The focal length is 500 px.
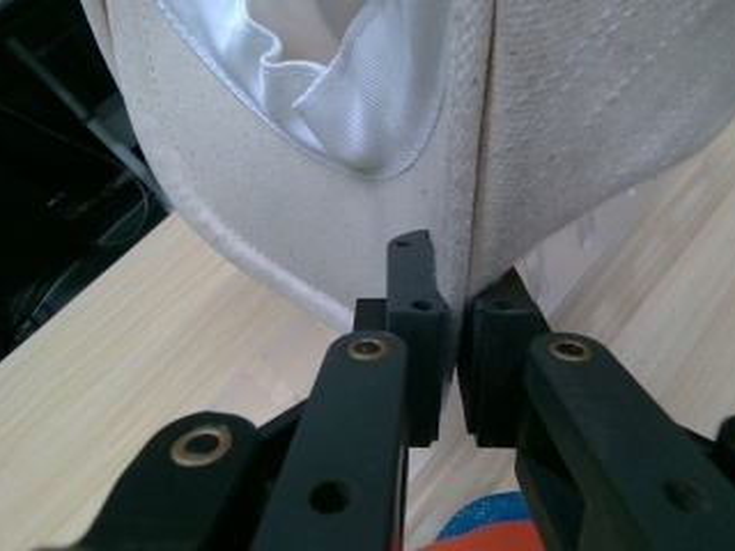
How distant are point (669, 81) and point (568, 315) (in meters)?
0.18

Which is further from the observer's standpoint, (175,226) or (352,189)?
(175,226)

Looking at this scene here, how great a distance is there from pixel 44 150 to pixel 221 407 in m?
1.42

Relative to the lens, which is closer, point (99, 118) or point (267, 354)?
point (267, 354)

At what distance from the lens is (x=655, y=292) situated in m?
0.24

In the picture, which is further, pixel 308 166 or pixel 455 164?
pixel 308 166

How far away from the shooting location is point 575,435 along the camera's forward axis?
0.06m

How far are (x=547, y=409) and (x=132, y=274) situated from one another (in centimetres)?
42.7

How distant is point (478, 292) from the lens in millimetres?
92

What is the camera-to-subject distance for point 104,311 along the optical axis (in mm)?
418

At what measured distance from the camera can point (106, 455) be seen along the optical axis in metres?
0.33

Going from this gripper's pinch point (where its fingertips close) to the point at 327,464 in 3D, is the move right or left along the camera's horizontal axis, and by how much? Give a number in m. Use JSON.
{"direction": "left", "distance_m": 0.024}

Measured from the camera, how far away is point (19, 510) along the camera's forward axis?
0.33m

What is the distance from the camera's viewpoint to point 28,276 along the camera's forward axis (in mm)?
1558

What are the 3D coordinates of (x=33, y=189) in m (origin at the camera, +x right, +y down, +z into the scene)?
(-0.928, -0.240, 1.465)

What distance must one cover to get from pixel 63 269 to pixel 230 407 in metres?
1.54

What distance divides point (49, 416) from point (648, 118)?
0.42m

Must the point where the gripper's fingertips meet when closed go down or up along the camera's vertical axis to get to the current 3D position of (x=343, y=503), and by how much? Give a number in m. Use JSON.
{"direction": "down", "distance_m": 0.022}

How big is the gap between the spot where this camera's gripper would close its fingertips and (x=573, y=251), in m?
0.17

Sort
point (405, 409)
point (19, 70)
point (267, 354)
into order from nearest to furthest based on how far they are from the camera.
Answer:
point (405, 409), point (267, 354), point (19, 70)

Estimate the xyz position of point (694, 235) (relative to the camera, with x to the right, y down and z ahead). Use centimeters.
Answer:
(17.1, -2.1, 24.6)

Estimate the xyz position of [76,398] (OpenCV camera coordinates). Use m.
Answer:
(-0.205, 0.087, 0.370)

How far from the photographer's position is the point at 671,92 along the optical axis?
3.30 inches

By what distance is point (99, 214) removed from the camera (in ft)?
5.29

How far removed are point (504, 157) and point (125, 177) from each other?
172.7 centimetres

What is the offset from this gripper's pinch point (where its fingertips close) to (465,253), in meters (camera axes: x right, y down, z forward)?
(-0.002, -0.006, -0.023)

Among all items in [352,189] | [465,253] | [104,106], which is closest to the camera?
[465,253]
